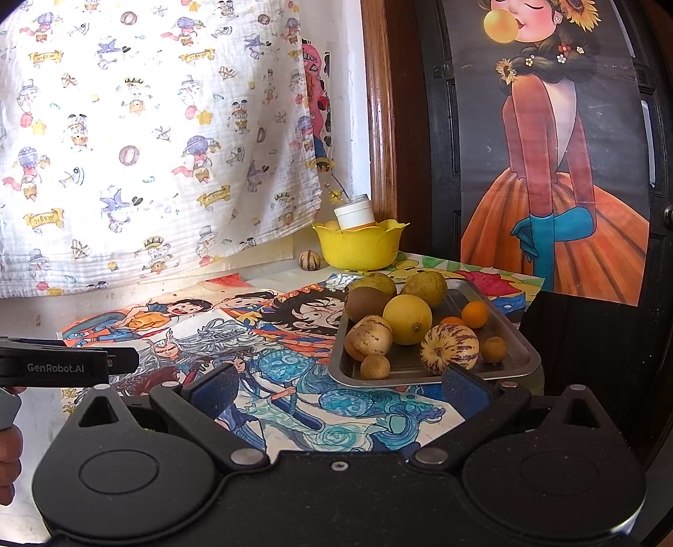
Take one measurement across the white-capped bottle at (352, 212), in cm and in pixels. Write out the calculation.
Real span ≈ 7.9 cm
Endpoints: (336, 217), (371, 207)
Span in pixels = √((371 − 336)² + (217 − 207)²) = 36 px
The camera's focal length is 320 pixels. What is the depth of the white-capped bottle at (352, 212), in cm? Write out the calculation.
Depth = focal length × real span / span in pixels = 320 × 7.9 / 36 = 70.2 cm
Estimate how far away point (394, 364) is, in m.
0.307
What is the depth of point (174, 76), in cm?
40.3
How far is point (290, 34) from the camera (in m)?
0.574
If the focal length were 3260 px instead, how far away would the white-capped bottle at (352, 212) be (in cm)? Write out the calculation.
Depth = focal length × real span / span in pixels = 3260 × 7.9 / 36 = 715.4 cm
